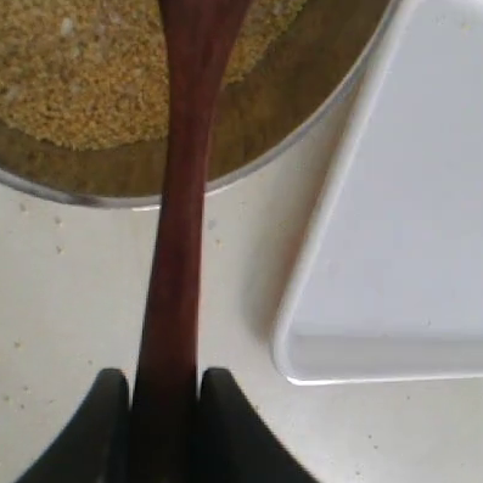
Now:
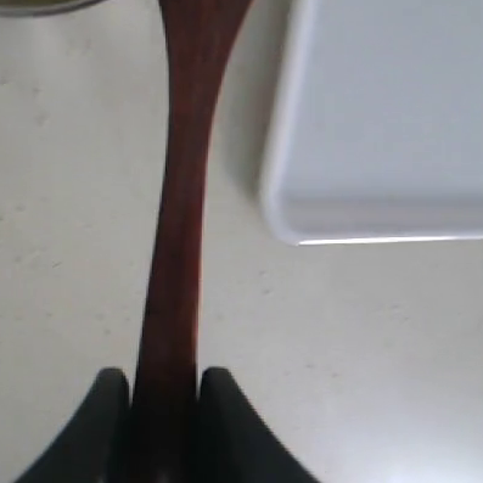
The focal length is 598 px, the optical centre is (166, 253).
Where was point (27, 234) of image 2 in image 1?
[22, 369]
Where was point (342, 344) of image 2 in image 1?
[313, 472]
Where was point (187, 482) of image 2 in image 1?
on the gripper
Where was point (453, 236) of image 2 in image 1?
[433, 374]
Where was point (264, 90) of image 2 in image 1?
[297, 227]
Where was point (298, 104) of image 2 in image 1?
[326, 243]
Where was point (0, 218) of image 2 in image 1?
out of view
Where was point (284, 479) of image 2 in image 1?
on the gripper
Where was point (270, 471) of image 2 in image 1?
on the gripper
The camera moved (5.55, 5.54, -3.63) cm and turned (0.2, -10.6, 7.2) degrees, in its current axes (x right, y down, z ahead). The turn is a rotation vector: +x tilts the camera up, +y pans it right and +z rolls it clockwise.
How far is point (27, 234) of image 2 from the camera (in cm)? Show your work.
In image 1: (22, 369)
Lens distortion: small
With the camera's turn undone = (22, 369) rotated by (-0.2, 10.6, -7.2) degrees = (150, 378)
Parallax in y = 378 - 234 = 144 px
Pixels from centre = 378 - 253 = 125 px
Depth = (focal length × move down - pixels from centre × move ahead) / parallax = (598 × 5.54 - 125 × (-3.63)) / 144 = (3312.92 - (-453.75)) / 144 = 3766.67 / 144 = 26.2 cm
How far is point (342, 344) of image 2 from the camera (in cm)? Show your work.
In image 1: (313, 472)
Lens distortion: small
With the camera's turn undone = (313, 472) rotated by (-0.2, 10.6, -7.2) degrees = (467, 461)
Parallax in x = 467 - 342 = 125 px
Pixels from centre = 467 - 166 = 301 px
Depth = (focal length × move right - pixels from centre × move ahead) / parallax = (598 × 5.55 - 301 × (-3.63)) / 125 = (3318.9 - (-1092.63)) / 125 = 4411.53 / 125 = 35.3 cm
